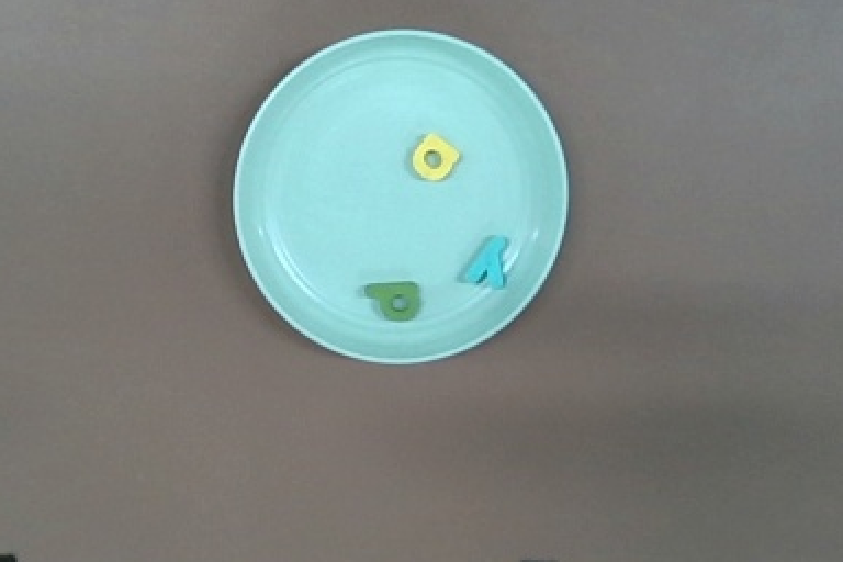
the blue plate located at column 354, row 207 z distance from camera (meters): 0.525
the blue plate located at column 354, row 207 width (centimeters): 19.9
